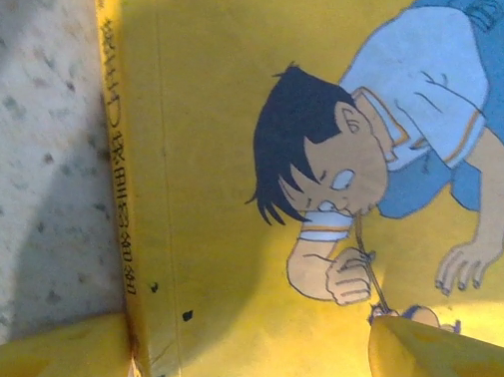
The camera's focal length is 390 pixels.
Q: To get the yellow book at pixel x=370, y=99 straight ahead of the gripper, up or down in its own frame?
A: Shift up.
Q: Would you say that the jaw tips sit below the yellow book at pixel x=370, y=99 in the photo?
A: Yes.
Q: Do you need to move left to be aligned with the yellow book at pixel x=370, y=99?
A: No.
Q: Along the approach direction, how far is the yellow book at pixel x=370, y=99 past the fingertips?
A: 2.7 centimetres in the pointing direction.
